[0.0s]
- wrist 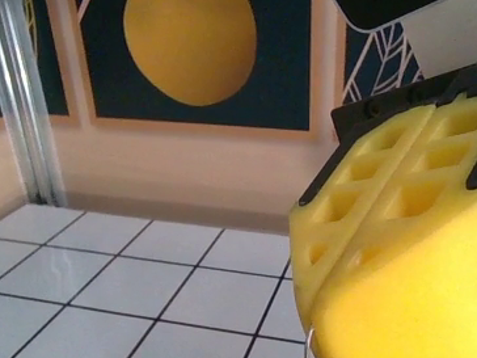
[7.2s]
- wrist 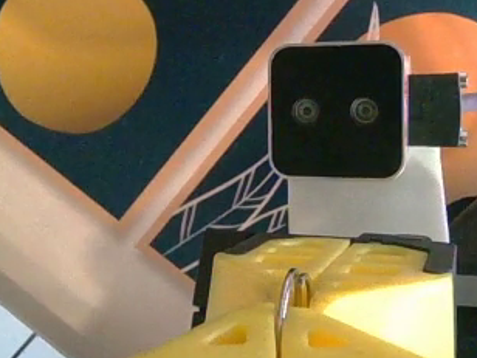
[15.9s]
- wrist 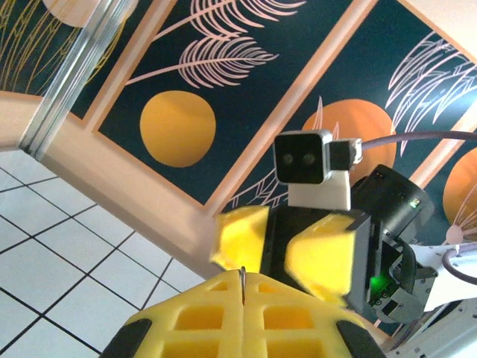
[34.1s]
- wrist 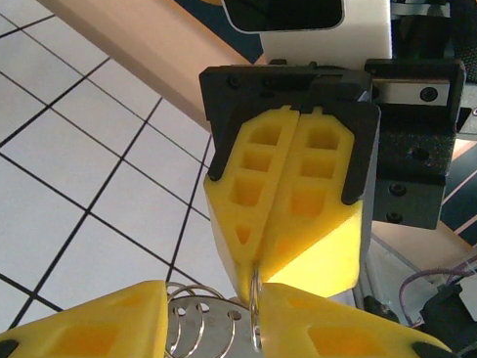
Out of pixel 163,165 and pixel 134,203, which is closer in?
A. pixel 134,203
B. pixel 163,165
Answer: A. pixel 134,203
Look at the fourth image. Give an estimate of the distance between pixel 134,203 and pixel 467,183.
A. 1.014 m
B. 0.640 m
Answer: B. 0.640 m
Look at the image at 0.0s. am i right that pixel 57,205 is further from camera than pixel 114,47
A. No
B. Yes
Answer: B. Yes
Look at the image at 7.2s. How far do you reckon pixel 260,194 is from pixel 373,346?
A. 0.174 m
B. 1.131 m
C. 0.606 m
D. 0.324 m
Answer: C. 0.606 m
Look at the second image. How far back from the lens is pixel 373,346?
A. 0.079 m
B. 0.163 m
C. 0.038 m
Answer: A. 0.079 m
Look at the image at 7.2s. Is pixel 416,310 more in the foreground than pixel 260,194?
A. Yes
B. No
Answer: A. Yes
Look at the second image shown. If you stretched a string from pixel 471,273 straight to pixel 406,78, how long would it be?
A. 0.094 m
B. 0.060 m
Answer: B. 0.060 m
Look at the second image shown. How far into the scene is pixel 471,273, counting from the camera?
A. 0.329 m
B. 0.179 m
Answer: B. 0.179 m
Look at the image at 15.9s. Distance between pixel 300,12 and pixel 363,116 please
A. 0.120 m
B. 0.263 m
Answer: B. 0.263 m
